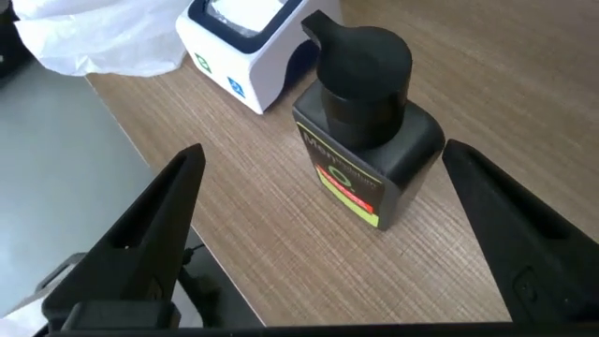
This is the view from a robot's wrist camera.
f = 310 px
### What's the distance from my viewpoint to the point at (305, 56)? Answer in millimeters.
The depth is 255 mm.

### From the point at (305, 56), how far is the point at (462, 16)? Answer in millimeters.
roughly 144 mm

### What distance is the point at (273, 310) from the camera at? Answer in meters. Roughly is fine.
I'd estimate 0.21 m.

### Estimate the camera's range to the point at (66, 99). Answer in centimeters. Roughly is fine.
133 cm, roughly.

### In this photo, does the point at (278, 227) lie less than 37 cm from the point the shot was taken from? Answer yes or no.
yes

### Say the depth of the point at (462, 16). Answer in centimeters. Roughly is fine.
Looks like 27 cm.

